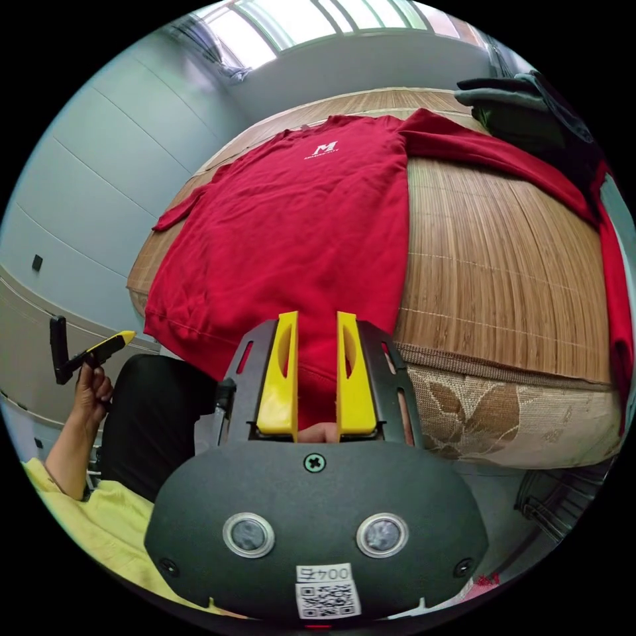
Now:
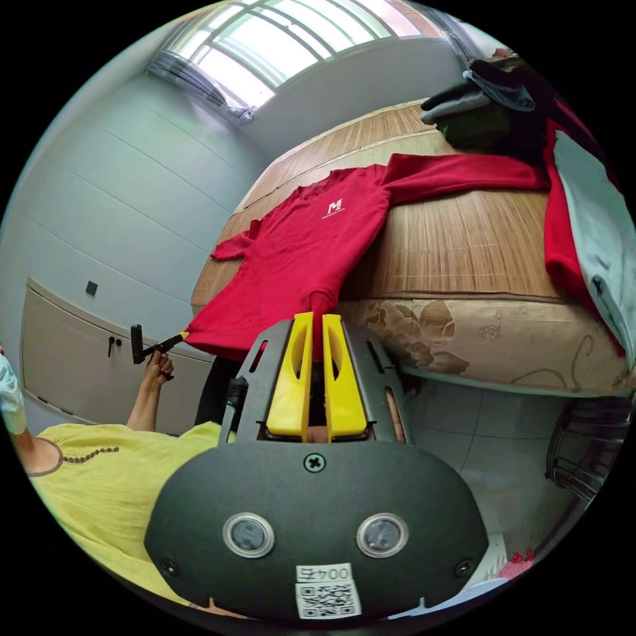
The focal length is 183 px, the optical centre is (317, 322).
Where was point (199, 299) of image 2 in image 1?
[134, 281]
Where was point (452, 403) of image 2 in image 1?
hidden
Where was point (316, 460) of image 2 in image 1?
on the gripper
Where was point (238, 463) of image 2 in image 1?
on the gripper
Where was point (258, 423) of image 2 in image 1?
on the gripper
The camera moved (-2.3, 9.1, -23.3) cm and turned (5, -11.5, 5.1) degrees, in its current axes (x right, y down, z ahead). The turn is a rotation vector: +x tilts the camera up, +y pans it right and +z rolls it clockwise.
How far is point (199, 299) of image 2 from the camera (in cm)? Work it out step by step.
Same point in image 1: (134, 281)
Lens distortion: too large to triangulate
Depth ~ 106.5 cm
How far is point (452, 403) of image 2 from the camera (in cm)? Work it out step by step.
Same point in image 1: hidden, so can't triangulate
Depth ~ 65.0 cm
